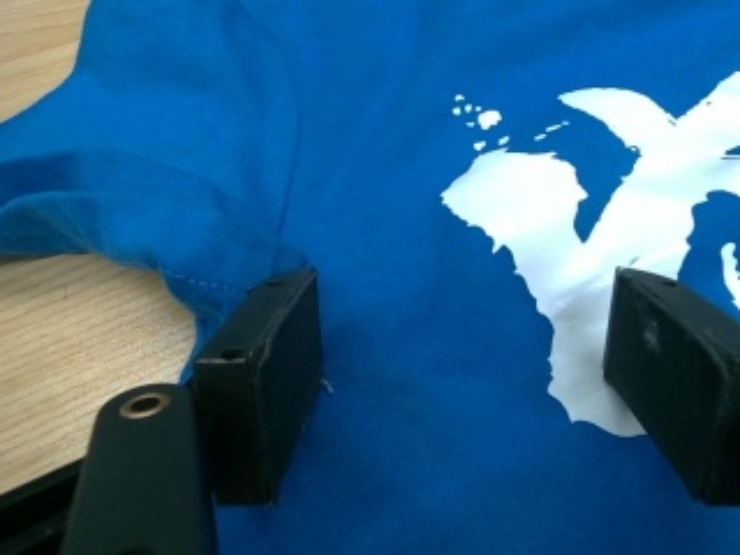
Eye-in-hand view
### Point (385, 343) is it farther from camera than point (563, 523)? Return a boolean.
True

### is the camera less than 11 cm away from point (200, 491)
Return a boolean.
True

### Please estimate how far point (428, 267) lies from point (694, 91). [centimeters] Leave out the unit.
9.9

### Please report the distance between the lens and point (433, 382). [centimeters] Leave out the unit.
10.4

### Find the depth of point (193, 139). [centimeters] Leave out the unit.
14.3

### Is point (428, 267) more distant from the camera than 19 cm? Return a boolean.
False

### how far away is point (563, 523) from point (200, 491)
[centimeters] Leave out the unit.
6.8

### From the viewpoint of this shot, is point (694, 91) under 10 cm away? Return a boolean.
False

